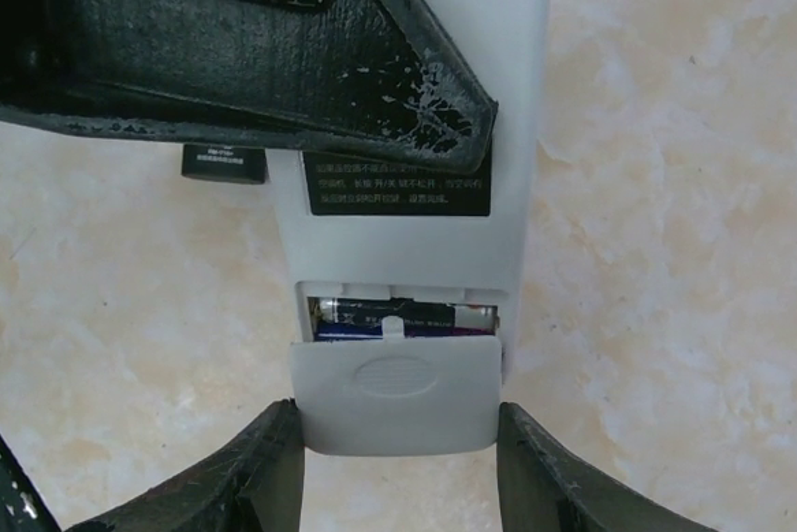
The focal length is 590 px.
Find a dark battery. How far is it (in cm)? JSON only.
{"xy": [341, 311], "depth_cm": 13.6}
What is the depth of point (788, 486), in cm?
31.1
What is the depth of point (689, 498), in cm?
30.9
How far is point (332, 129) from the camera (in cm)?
10.1
